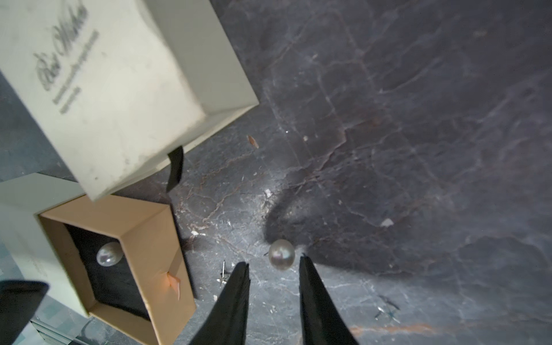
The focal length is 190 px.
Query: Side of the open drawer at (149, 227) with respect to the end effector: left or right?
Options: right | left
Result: left
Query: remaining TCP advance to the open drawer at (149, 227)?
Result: 2.1cm.
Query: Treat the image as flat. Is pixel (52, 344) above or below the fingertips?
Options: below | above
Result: below
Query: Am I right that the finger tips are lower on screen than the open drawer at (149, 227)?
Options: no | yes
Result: yes
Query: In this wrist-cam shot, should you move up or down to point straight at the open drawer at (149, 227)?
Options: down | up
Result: up
